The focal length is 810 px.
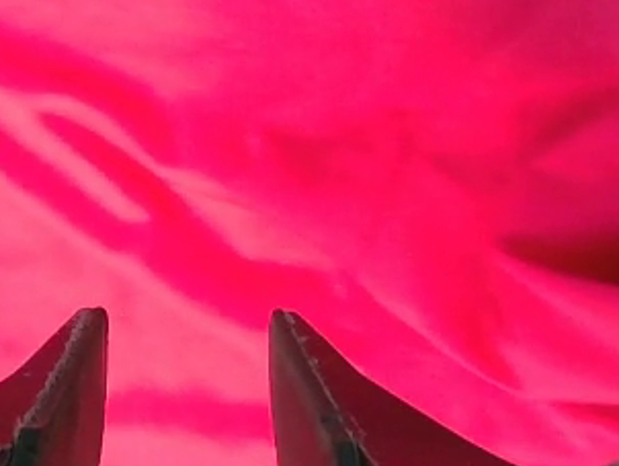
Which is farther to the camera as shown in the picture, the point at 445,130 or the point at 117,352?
the point at 117,352

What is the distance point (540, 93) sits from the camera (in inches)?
7.99

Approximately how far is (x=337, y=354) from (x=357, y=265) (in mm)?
94

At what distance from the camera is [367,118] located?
218 mm

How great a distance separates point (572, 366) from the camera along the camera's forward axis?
206 mm

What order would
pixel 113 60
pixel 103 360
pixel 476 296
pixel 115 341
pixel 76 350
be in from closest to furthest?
pixel 76 350, pixel 103 360, pixel 476 296, pixel 113 60, pixel 115 341

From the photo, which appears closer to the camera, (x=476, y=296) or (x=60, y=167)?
(x=476, y=296)

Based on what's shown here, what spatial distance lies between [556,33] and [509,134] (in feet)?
0.086

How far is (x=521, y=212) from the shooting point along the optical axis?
0.212 metres

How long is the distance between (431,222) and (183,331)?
3.61 inches

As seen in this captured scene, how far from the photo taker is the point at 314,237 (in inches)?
8.62

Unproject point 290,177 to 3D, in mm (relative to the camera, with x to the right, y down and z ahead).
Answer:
(-6, -15, 226)

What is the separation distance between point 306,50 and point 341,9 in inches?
0.56

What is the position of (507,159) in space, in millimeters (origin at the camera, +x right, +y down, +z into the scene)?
(49, -19, 211)

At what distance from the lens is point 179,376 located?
0.867 feet

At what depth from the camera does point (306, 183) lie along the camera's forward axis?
0.226 metres

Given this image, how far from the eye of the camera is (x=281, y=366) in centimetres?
13.2

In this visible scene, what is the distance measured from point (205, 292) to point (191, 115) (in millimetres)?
55

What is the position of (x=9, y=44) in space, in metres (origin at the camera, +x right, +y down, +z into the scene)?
(-0.094, -0.059, 0.242)

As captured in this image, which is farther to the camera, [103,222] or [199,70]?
[103,222]

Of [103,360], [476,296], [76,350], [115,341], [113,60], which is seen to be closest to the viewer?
[76,350]

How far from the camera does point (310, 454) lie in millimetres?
100

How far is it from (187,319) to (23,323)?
6.8cm
